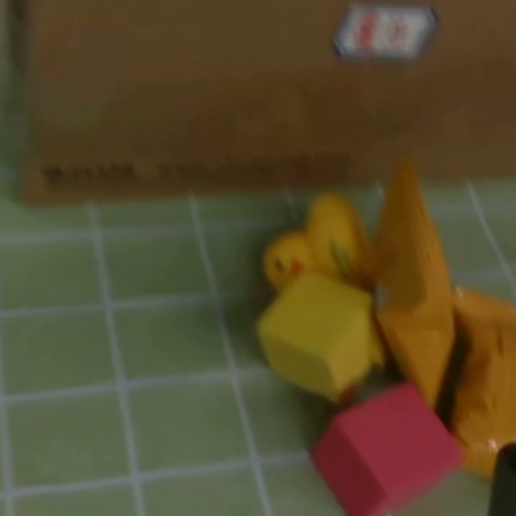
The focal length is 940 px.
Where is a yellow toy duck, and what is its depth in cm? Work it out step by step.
Position in the image: (332, 246)
Edge pixels: (273, 243), (368, 239)
Size in the image = √((368 - 273)² + (243 - 239)²) = 95 px
Real size ≈ 4.4 cm
Distance from the camera = focal length · real size / size in the image = 940 · 4.4 / 95 = 43.5 cm
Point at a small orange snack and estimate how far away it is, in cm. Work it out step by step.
Position in the image: (412, 269)
Edge pixels: (403, 163), (421, 390)
Size in the image = √((421 - 403)² + (390 - 163)²) = 228 px
Real size ≈ 9.4 cm
Distance from the camera = focal length · real size / size in the image = 940 · 9.4 / 228 = 38.8 cm
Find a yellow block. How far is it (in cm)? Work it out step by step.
Position in the image: (318, 335)
Edge pixels: (279, 374), (369, 294)
Size in the image = √((369 - 279)² + (374 - 294)²) = 120 px
Real size ≈ 5.2 cm
Distance from the camera = focal length · real size / size in the image = 940 · 5.2 / 120 = 40.7 cm
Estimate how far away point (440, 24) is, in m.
0.386
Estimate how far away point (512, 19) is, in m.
0.390
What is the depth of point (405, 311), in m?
0.378
